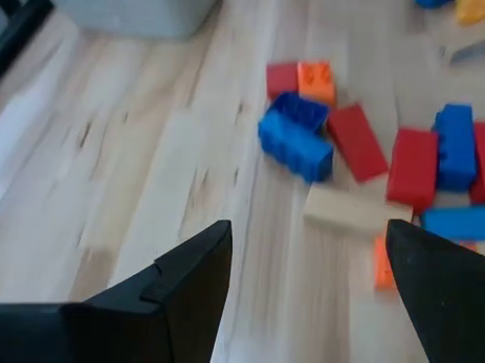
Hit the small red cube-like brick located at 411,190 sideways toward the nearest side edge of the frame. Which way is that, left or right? right
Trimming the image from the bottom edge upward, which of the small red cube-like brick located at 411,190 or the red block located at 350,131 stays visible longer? the red block
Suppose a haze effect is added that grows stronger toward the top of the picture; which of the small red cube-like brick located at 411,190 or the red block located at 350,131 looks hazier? the red block
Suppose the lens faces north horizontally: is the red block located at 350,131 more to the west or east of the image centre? east
